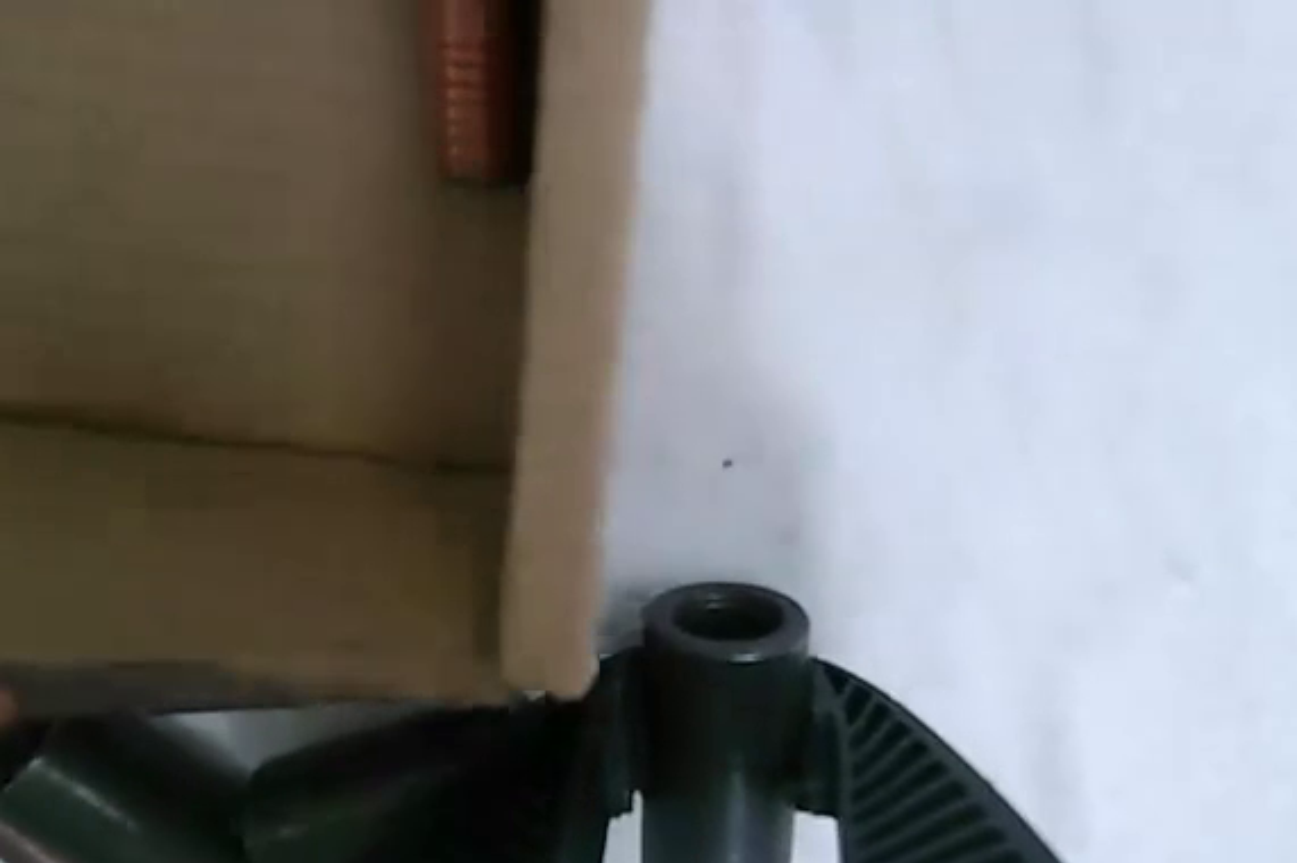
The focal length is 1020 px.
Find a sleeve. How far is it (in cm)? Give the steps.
Position in the image: (721, 796)
Edge pixels: (646, 750), (805, 750)
Size in pixels = 805 − 646 = 159 px
Real size ≈ 1.9 cm
Depth = focal length × real size / size in pixels = 1020 × 1.9 / 159 = 12.2 cm
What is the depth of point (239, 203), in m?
0.119
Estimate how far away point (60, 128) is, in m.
0.115
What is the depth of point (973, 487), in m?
0.141
